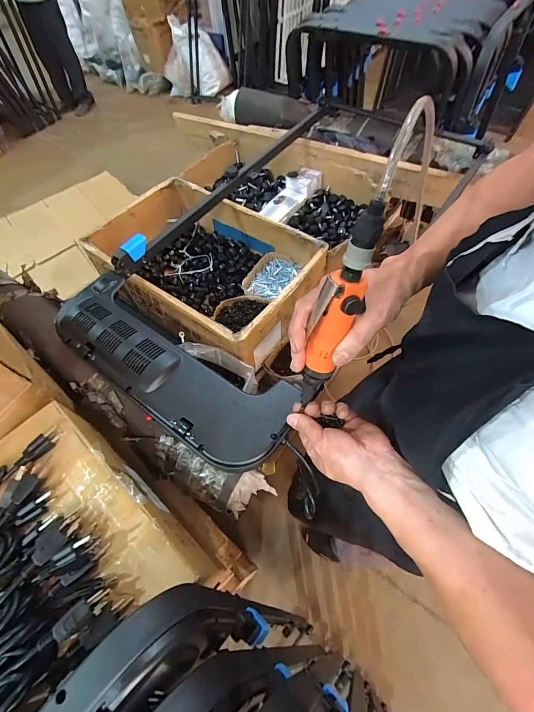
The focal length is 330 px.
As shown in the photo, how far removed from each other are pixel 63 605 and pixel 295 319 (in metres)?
0.402

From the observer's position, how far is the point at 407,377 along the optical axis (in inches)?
15.94

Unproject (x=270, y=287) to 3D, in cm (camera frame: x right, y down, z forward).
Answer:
(0.7, -17.7, 84.8)

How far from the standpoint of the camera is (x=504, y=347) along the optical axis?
0.826 ft

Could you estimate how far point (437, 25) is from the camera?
0.890 meters

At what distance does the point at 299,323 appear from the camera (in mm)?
348

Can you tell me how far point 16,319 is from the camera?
26.44 inches

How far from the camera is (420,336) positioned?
0.371 metres

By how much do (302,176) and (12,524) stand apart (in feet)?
3.532

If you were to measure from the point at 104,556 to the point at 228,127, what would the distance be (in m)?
1.173

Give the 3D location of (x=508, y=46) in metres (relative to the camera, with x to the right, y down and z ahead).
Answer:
(0.741, -0.954, 1.051)

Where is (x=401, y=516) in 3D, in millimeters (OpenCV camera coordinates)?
(142, 170, 357)

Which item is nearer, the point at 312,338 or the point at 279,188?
the point at 312,338

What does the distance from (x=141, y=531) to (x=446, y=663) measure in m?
1.189

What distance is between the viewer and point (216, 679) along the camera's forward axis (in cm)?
28.4

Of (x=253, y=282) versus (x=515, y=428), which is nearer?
(x=515, y=428)

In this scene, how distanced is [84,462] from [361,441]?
37.3cm

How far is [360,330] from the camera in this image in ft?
1.152

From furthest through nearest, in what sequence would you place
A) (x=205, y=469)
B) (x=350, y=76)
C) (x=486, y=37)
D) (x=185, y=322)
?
(x=350, y=76) → (x=486, y=37) → (x=185, y=322) → (x=205, y=469)

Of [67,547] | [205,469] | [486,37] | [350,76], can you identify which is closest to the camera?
[67,547]

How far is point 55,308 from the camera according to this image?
69.9cm

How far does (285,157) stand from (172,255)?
18.99 inches

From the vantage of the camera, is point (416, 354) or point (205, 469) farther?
point (205, 469)
